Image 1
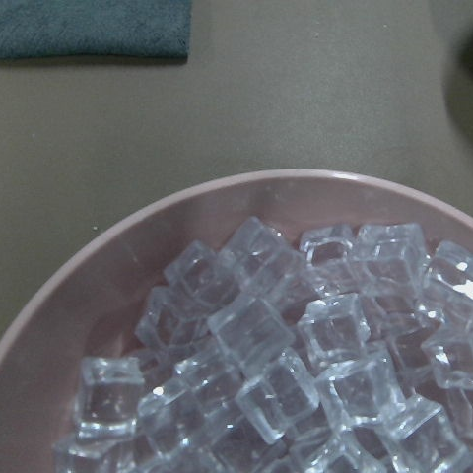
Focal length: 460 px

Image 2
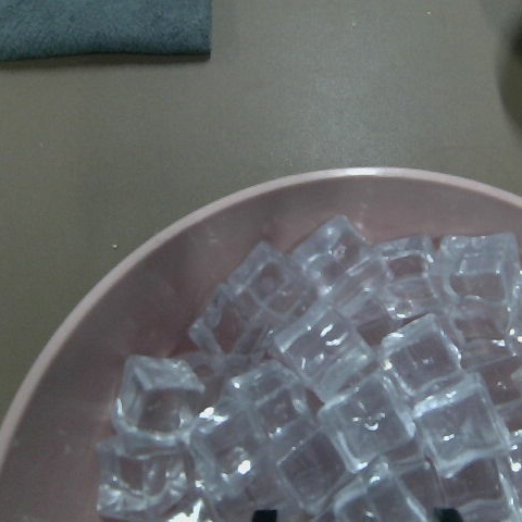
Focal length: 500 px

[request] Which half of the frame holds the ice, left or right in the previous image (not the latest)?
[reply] left
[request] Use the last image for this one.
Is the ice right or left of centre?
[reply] right
